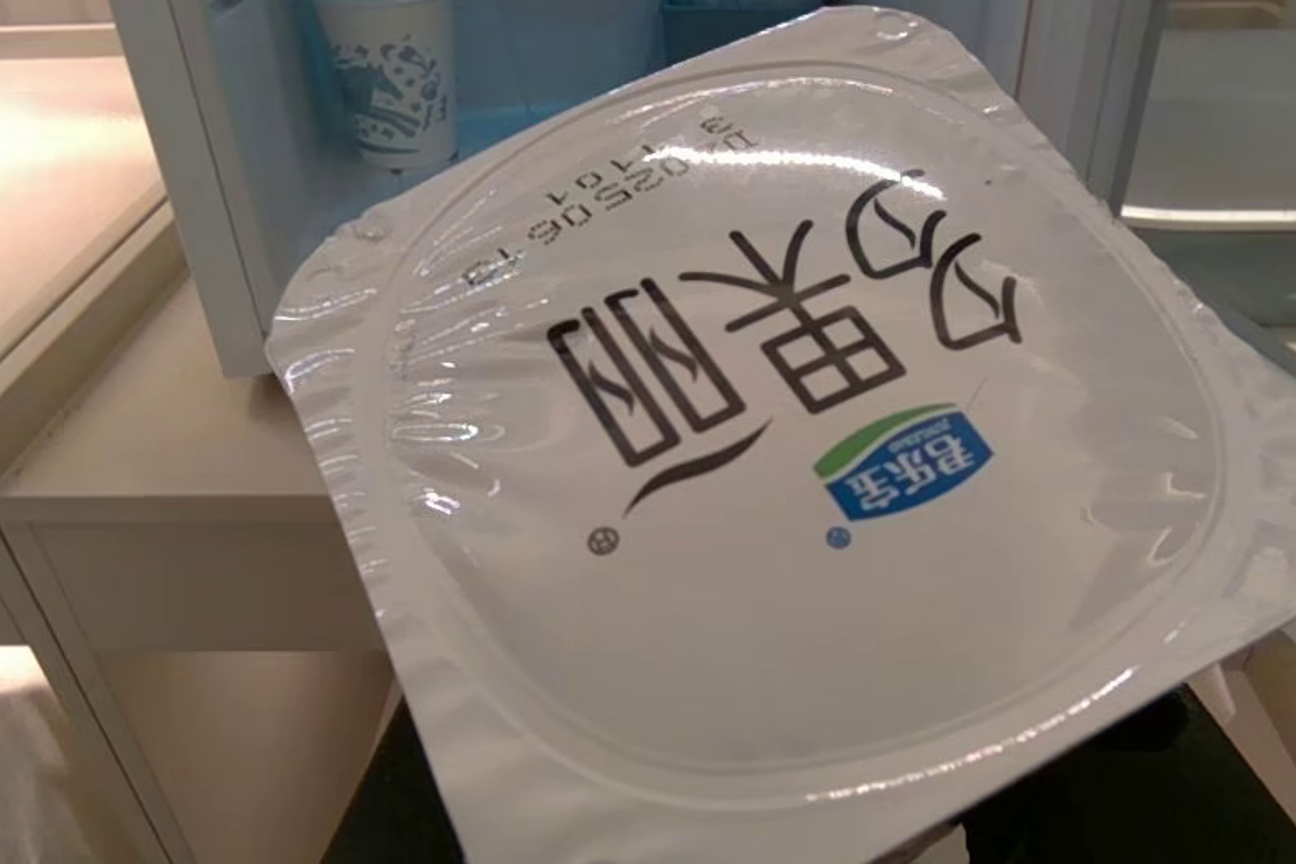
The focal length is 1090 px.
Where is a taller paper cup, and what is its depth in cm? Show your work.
Pixel: (381, 7)
Edges: (336, 69), (453, 67)
Apparent span = √((453 − 336)² + (69 − 67)²) = 117 px
Physical span ≈ 5.8 cm
Depth = focal length × physical span / apparent span = 1090 × 5.8 / 117 = 54.0 cm
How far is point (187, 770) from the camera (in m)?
0.63
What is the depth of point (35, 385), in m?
0.49
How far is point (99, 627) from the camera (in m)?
0.51
